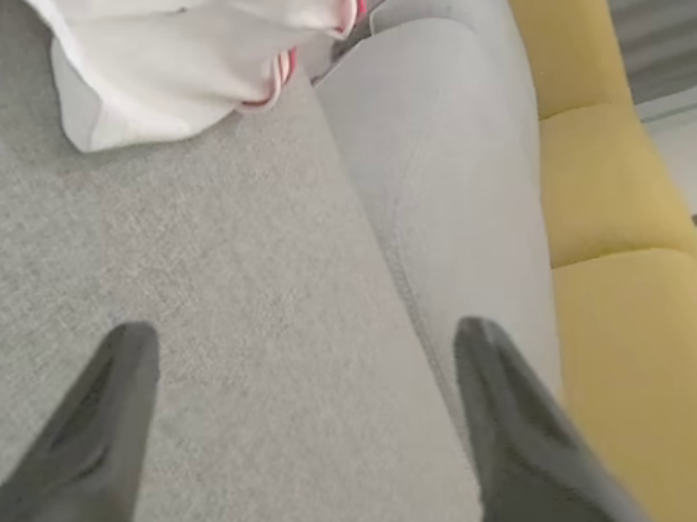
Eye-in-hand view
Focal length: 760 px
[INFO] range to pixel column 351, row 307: 34 cm
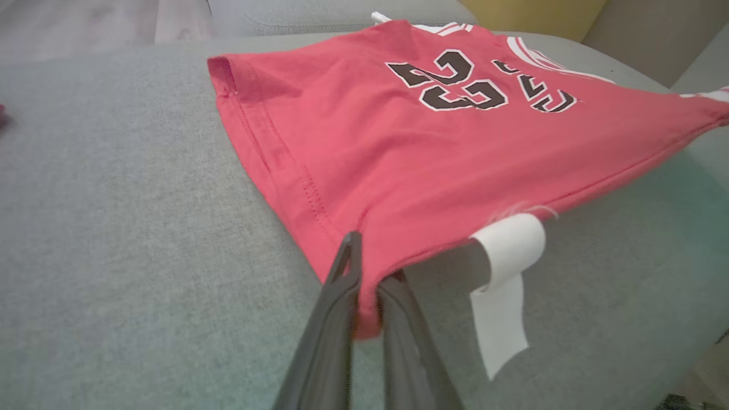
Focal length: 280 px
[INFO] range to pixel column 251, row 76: 21 cm
